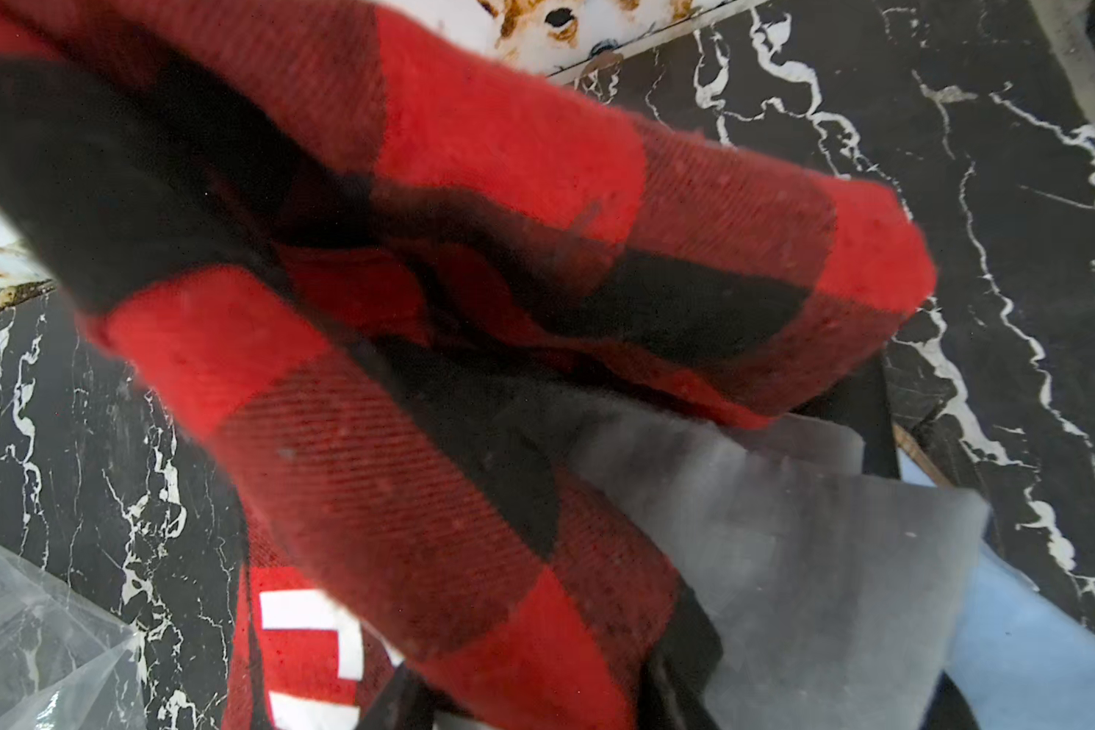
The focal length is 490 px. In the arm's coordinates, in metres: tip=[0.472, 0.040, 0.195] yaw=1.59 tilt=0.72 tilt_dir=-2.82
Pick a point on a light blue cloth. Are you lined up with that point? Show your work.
Light blue cloth: pixel (1073, 710)
Where the gripper would land if it went straight down: (623, 581)
Gap right in the picture: about 0.139 m
Gap up in the picture: about -0.021 m
Picture right, in the arm's axes = (cos(yaw), sin(yaw)) = (cos(1.59), sin(1.59)) = (-0.019, 1.000)
Picture up, in the arm's axes = (-sin(yaw), cos(yaw)) = (-1.000, -0.019)
Move = gap right * picture right + gap up * picture up = 0.139 * (-0.019, 1.000) + (-0.021) * (-1.000, -0.019) = (0.018, 0.139) m
Goal = tip + move = (0.472, 0.040) + (0.018, 0.139) = (0.490, 0.179) m
Distance to move = sqrt(0.018^2 + 0.139^2) = 0.140 m
Lined up (within 0.02 m)? 0.140 >= 0.02, so no
